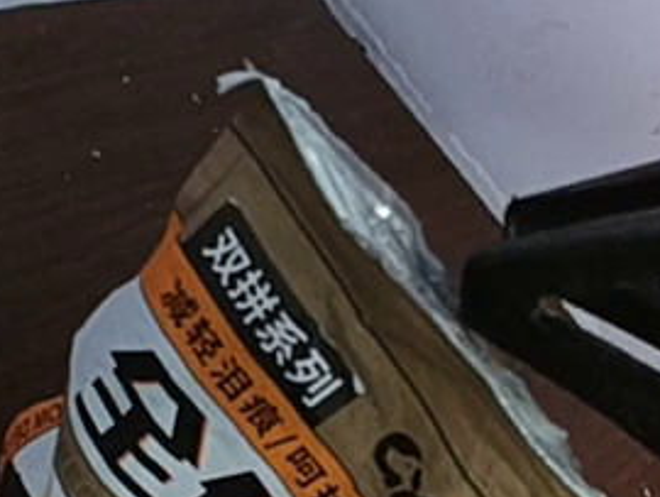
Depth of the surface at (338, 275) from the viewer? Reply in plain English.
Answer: The distance from the camera to the surface at (338, 275) is 19 centimeters.
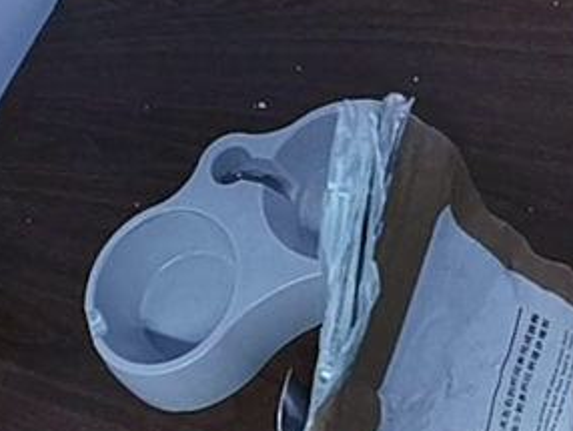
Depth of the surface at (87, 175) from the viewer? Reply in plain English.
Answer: The distance from the camera to the surface at (87, 175) is 64 centimeters.
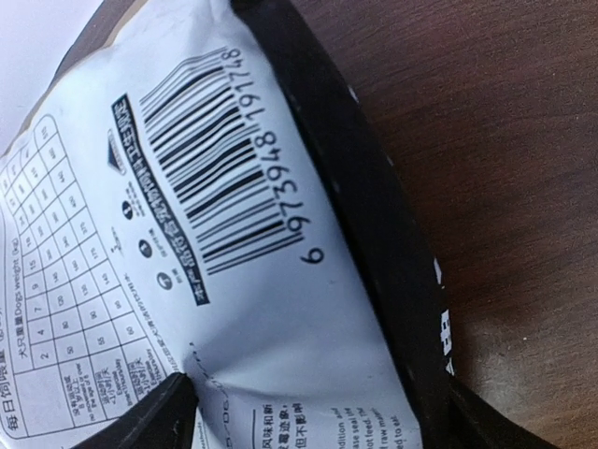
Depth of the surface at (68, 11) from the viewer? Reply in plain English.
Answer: The distance from the camera to the surface at (68, 11) is 32 centimeters.
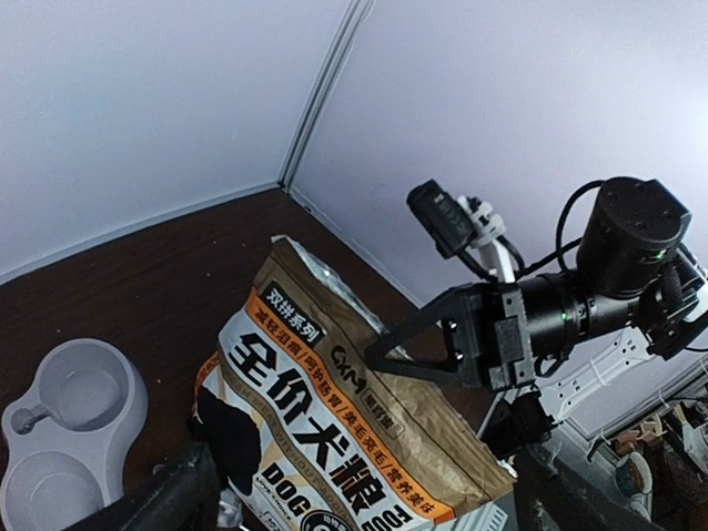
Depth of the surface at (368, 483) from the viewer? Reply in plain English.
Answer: The distance from the camera to the surface at (368, 483) is 25 centimeters.
